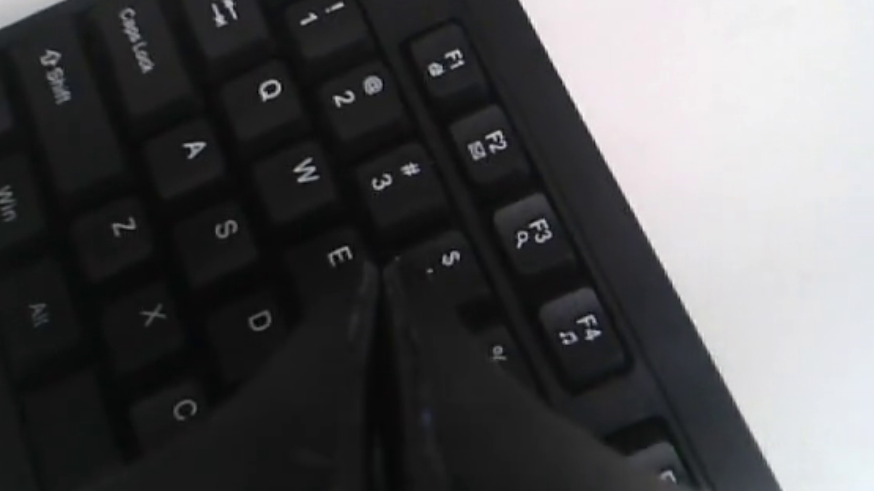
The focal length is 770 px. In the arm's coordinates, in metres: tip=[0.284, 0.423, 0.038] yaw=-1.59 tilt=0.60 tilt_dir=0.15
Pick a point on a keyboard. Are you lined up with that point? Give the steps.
Keyboard: pixel (144, 172)
Spot straight below the gripper: (390, 352)
Gap right in the image ~ -0.052 m
Gap up in the image ~ 0.036 m
Image right, in the arm's axes = (cos(yaw), sin(yaw)) = (cos(-1.59), sin(-1.59)) = (-0.019, -1.000)
Image up, in the arm's axes = (-sin(yaw), cos(yaw)) = (1.000, -0.019)
Move = gap right * image right + gap up * image up = -0.052 * (-0.019, -1.000) + 0.036 * (1.000, -0.019) = (0.037, 0.051) m
Goal = tip + move = (0.284, 0.423) + (0.037, 0.051) = (0.321, 0.474) m
Length of the move = sqrt(0.037**2 + 0.051**2) = 0.063 m
Lined up (within 0.02 m)? 0.063 >= 0.02, so no
